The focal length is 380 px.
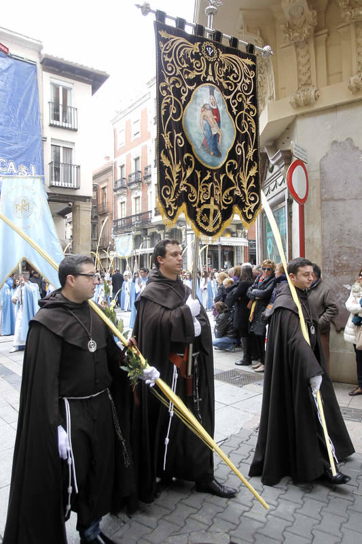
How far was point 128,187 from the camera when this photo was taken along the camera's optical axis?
37312 mm

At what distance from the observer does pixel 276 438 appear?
3.20 m

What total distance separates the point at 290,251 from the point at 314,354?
3.62 m

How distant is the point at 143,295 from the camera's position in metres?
3.15

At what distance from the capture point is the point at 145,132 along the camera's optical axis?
1364 inches

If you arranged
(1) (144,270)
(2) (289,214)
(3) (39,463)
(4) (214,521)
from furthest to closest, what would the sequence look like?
(1) (144,270)
(2) (289,214)
(4) (214,521)
(3) (39,463)

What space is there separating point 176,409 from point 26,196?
7.26ft

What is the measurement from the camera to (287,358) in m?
3.27

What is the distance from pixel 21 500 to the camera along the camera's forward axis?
83.4 inches

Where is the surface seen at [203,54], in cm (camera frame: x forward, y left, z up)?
(342, -20, 194)

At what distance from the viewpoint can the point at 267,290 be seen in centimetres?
634

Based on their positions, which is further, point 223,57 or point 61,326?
point 223,57

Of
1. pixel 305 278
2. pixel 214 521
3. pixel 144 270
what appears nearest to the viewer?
pixel 214 521

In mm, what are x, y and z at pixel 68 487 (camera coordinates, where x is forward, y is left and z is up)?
(2223, 648, -1246)

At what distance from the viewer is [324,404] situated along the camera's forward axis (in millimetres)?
3424

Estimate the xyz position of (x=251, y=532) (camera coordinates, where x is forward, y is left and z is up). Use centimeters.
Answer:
(261, -48, -176)

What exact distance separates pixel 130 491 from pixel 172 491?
0.63 meters

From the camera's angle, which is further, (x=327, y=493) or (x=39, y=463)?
(x=327, y=493)

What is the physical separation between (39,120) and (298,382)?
43.7 feet

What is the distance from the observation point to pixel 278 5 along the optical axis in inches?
252

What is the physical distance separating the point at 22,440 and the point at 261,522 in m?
1.76

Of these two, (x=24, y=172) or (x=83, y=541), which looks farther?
(x=24, y=172)

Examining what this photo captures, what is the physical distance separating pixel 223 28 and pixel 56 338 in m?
7.56
